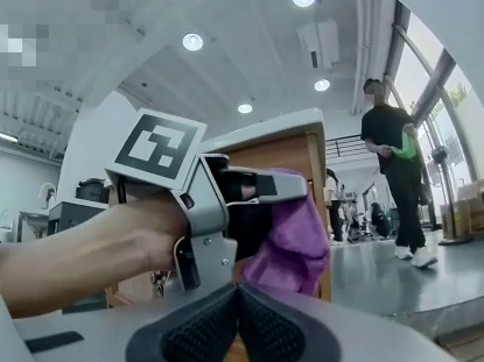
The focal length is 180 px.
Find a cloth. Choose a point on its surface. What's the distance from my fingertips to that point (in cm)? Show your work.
Where the fingertips would meet: pixel (228, 279), depth ≈ 10.7 cm
Cloth: pixel (293, 260), depth ≈ 18.5 cm
Forward = object depth − fingertip depth = 18.5 − 10.7 = 7.8 cm
Right of the fingertips ≈ 6.7 cm
Down from the fingertips ≈ 1.7 cm
Distance = √(forward² + right² + down²) = √(7.8² + 6.7² + 1.7²) = 10.4 cm
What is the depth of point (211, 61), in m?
4.744
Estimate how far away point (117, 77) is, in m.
1.910
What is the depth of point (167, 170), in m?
0.121
